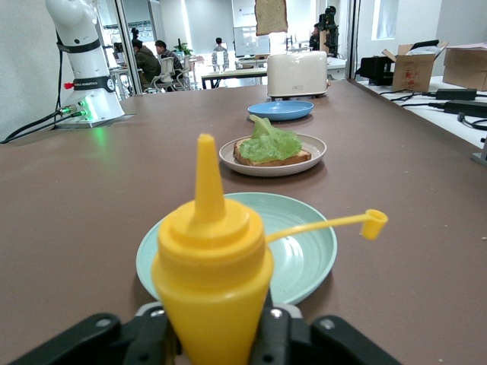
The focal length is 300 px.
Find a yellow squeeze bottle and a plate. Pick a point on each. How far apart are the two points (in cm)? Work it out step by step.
Yellow squeeze bottle: pixel (214, 264), depth ≈ 8.2 cm
Plate: pixel (305, 256), depth ≈ 28.9 cm
Difference across the image ≈ 8.3 cm
Depth difference = 28.9 - 8.2 = 20.7 cm
Distance = √(difference across the image² + depth difference²) = √(8.3² + 20.7²) = 22.3 cm
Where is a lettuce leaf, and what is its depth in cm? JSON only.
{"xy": [271, 144], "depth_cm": 52.2}
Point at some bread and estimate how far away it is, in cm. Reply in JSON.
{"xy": [303, 155], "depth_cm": 51.5}
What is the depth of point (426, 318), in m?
0.224
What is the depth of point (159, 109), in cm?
116.3
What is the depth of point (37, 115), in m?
1.080
